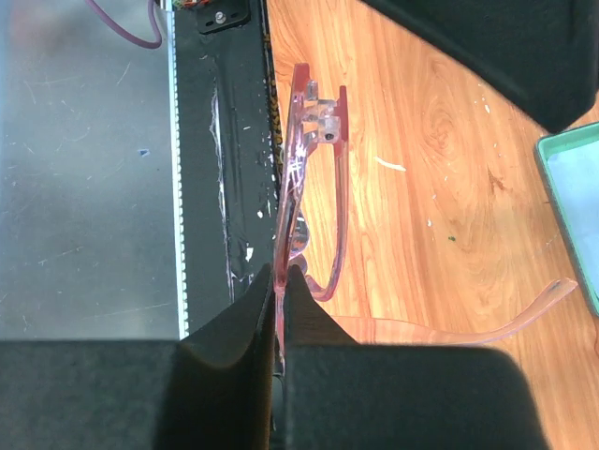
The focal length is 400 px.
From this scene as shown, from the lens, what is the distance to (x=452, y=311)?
36.8 centimetres

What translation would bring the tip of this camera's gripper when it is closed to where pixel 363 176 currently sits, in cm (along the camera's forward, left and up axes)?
(26.7, -7.2, 6.8)

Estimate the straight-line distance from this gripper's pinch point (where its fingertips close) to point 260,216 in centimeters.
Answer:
29.7

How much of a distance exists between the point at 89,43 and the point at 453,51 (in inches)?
24.15

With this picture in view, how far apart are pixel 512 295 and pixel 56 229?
53.8 centimetres

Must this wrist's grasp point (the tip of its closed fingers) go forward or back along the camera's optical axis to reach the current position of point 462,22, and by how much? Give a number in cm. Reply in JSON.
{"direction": "back", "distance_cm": 4.6}

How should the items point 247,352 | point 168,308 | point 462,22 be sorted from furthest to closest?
point 168,308
point 462,22
point 247,352

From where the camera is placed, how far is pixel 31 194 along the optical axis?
55.0cm

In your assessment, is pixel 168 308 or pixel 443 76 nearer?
pixel 443 76

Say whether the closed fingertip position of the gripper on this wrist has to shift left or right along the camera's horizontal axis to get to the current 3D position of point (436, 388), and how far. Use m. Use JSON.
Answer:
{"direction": "right", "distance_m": 0.017}

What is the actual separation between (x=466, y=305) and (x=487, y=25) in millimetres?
310

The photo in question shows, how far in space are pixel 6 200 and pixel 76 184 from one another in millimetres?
126

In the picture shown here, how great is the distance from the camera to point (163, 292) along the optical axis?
0.46 meters

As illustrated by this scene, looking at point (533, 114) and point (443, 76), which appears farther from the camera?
point (443, 76)

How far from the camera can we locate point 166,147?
0.49 metres

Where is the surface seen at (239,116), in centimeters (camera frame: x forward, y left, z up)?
(47.3, 7.1, 12.7)

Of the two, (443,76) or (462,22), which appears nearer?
(462,22)

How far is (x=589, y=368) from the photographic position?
12.96 inches

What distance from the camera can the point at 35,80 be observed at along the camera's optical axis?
23.25 inches

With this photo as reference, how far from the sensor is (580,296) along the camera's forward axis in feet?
1.11

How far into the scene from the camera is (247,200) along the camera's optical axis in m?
0.45

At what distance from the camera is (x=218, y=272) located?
44.2cm

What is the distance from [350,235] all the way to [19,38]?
611mm

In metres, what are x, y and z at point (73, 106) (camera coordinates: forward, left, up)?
(0.557, 0.316, 0.165)

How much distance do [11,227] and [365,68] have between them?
1.681 feet

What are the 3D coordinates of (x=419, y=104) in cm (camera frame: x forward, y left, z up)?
(41.1, -12.3, 12.3)

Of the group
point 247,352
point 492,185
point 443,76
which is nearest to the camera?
point 247,352
